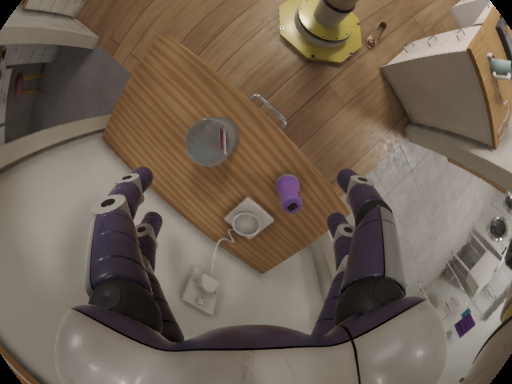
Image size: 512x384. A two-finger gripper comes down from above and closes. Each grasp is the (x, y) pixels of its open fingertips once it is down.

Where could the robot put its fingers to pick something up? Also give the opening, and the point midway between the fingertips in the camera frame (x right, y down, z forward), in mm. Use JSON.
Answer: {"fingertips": [[276, 201], [304, 193]], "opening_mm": 62, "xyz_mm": [72, 11, 374]}

